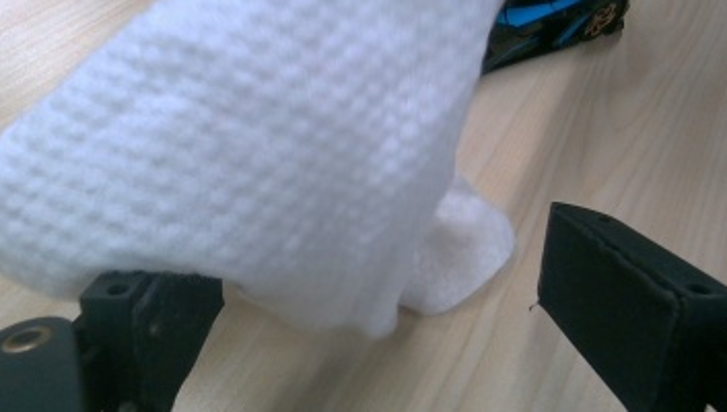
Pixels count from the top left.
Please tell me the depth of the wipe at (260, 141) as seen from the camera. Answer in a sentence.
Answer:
The wipe at (260, 141) appears at a camera distance of 76mm.
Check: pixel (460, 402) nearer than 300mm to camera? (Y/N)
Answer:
Y
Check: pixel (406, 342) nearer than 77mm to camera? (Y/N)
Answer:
N
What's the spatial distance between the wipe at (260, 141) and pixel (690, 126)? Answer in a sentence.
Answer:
Taking depth into account, the wipe at (260, 141) and pixel (690, 126) are 196mm apart.
